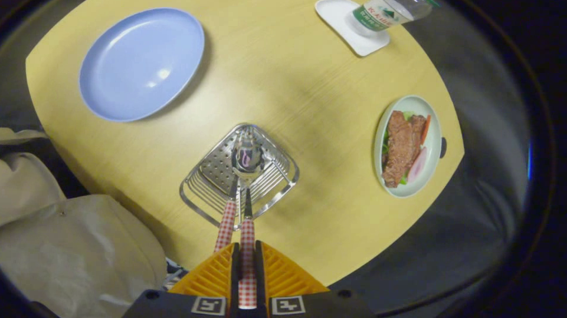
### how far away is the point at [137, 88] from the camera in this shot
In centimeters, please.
20

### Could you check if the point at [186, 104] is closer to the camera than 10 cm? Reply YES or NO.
NO.

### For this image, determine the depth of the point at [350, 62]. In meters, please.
0.26

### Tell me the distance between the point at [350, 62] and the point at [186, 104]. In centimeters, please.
26

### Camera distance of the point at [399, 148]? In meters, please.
0.27

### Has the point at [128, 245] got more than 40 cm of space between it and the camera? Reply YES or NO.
NO.

